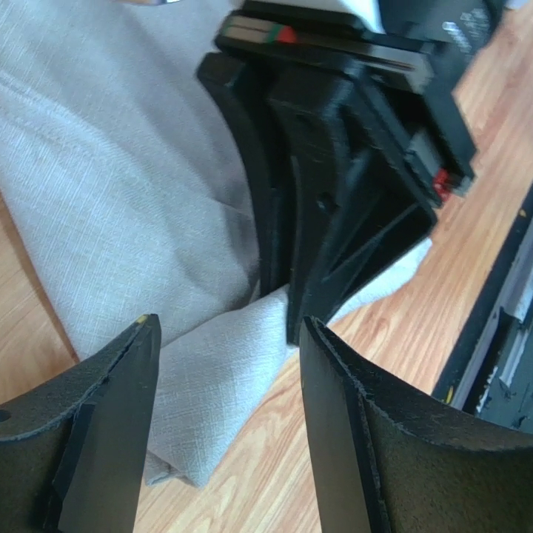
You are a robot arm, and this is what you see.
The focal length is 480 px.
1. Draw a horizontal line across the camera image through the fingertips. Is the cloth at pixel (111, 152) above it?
Yes
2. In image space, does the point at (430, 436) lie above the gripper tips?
No
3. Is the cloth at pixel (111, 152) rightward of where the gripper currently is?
No
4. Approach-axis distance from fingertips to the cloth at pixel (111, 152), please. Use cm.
9 cm
